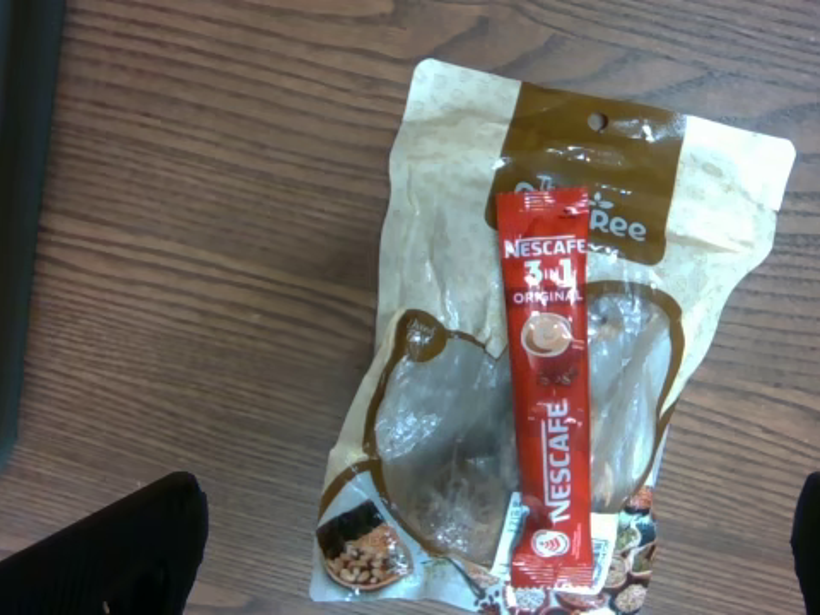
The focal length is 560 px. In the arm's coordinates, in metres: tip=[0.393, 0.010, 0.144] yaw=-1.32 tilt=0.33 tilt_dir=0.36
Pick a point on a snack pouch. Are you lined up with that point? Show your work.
Snack pouch: at (680, 176)
Where the gripper would land: (499, 355)
Error right in the image ≈ 0.070 m
Error up in the image ≈ 0.070 m
Image right, in the arm's axes = (cos(yaw), sin(yaw)) = (cos(-1.32), sin(-1.32)) = (0.248, -0.969)
Image up, in the arm's axes = (-sin(yaw), cos(yaw)) = (0.969, 0.248)
Move = error right * image right + error up * image up = 0.070 * (0.248, -0.969) + 0.070 * (0.969, 0.248) = (0.085, -0.050) m
Target = tip + move = (0.393, 0.010) + (0.085, -0.050) = (0.478, -0.040) m
Length of the move = sqrt(0.085^2 + (-0.050)^2) = 0.099 m
Lined up (within 0.02 m)? 0.099 >= 0.02, so no
